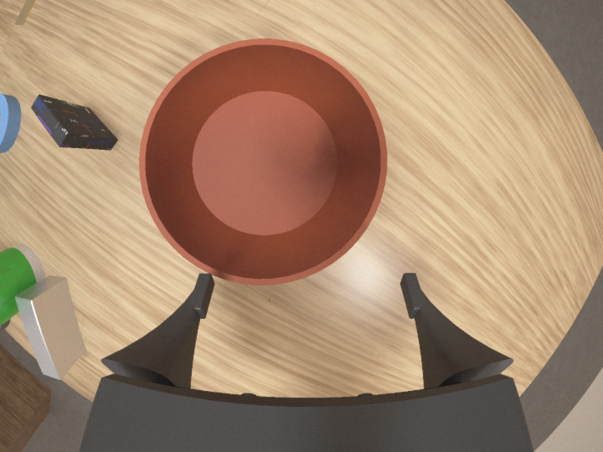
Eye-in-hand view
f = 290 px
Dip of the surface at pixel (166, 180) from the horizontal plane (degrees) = 79
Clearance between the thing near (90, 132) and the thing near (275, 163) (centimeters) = 5
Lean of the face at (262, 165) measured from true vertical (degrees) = 90
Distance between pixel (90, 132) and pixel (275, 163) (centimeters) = 14
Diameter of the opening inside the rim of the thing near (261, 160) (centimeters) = 13
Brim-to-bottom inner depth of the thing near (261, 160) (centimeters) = 6
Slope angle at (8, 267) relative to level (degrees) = 90
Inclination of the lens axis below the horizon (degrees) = 77
